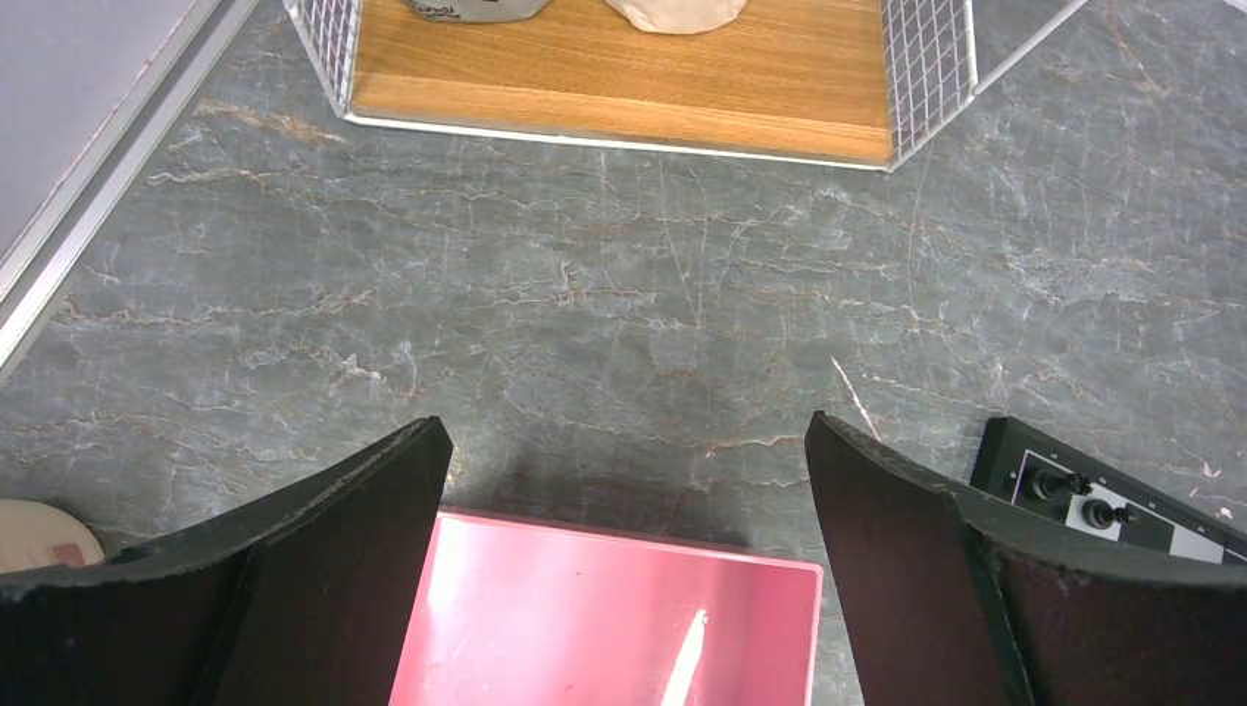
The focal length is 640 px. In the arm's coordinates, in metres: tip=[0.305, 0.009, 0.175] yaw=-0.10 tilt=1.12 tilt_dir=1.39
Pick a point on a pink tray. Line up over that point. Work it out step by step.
Pink tray: pixel (565, 617)
Where the gripper would land: (570, 470)
Error right in the image: about -0.001 m
Error up in the image: about -0.066 m
Image right, in the arm's axes = (cos(yaw), sin(yaw)) = (cos(-0.10), sin(-0.10)) = (0.995, -0.100)
Image up, in the arm's axes = (-sin(yaw), cos(yaw)) = (0.100, 0.995)
Move = error right * image right + error up * image up = -0.001 * (0.995, -0.100) + (-0.066) * (0.100, 0.995) = (-0.008, -0.066) m
New position = tip + move = (0.305, 0.009) + (-0.008, -0.066) = (0.297, -0.057) m
Length of the move = sqrt((-0.008)^2 + (-0.066)^2) = 0.066 m
Lined up before moving (within 0.02 m)? 0.066 >= 0.02, so no
